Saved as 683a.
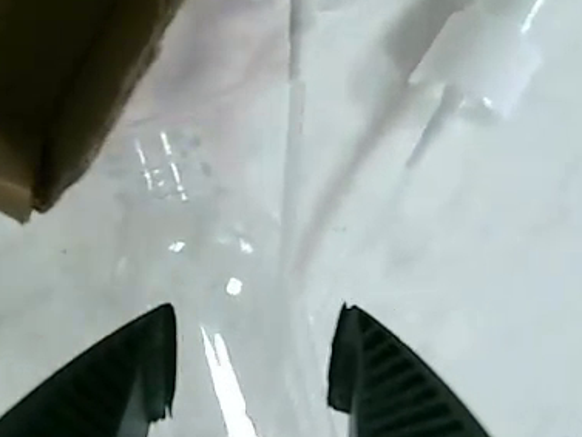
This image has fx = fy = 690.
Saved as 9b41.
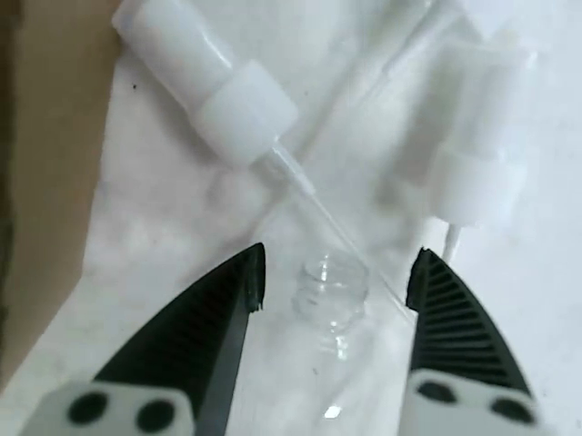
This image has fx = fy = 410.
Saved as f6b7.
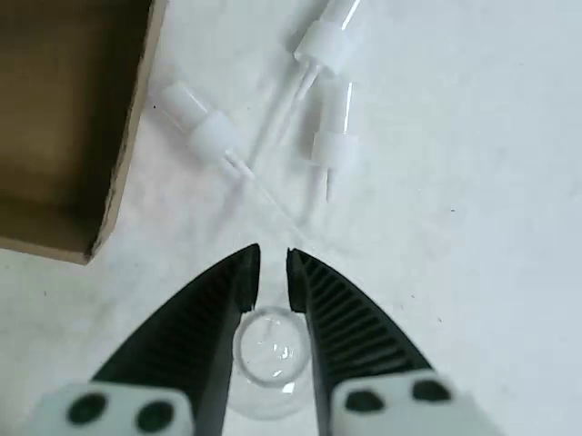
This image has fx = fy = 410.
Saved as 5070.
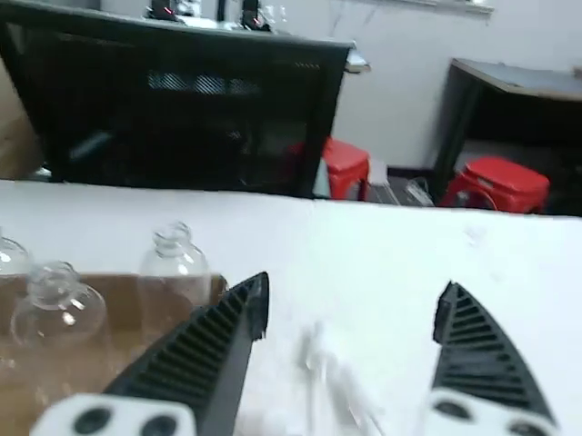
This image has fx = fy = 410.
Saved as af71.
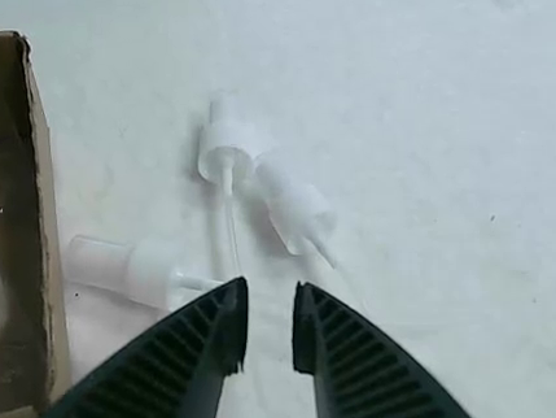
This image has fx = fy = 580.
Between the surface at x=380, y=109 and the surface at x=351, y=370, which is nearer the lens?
the surface at x=351, y=370

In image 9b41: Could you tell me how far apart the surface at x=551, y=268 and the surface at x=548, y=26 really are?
8.3 cm

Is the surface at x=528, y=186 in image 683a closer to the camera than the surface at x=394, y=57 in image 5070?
yes

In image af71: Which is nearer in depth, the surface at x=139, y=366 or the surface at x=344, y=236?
the surface at x=139, y=366

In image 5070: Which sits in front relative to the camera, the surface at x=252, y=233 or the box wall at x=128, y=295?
the box wall at x=128, y=295

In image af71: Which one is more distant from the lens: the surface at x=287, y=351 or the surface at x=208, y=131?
the surface at x=208, y=131

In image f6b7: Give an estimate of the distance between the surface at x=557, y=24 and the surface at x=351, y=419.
23.9 cm

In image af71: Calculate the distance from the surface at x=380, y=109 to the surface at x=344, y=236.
8.3 cm

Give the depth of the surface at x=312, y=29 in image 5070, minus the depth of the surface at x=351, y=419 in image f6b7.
196.7 cm

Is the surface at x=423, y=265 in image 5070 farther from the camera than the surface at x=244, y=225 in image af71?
yes

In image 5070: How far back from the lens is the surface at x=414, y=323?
35.4 cm

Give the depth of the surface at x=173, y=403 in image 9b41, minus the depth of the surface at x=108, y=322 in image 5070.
-21.3 cm

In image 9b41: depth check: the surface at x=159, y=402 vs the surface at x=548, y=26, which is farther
the surface at x=548, y=26

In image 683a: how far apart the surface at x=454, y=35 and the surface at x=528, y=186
4.2 cm

